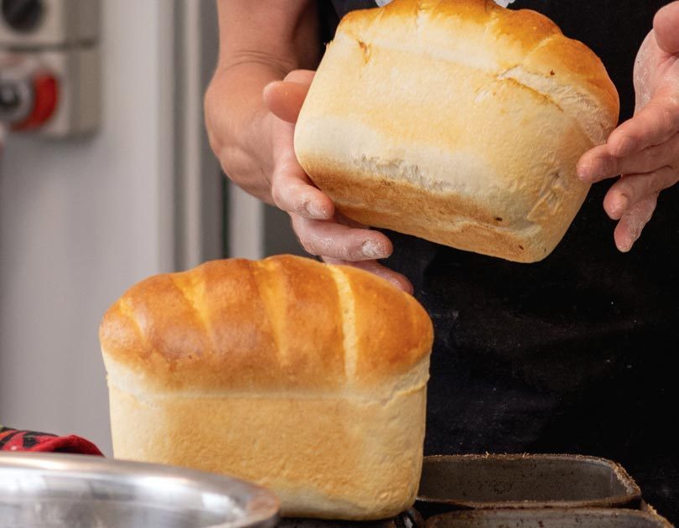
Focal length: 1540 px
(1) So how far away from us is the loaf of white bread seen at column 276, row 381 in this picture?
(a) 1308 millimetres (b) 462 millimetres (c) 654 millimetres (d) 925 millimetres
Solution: (d) 925 millimetres
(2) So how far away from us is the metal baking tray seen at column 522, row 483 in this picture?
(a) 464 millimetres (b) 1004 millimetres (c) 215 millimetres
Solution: (b) 1004 millimetres
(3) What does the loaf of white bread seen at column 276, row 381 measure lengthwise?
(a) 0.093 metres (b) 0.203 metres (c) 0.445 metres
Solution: (b) 0.203 metres
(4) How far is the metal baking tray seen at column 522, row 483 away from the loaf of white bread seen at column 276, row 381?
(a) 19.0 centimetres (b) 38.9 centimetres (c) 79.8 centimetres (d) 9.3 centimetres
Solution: (a) 19.0 centimetres
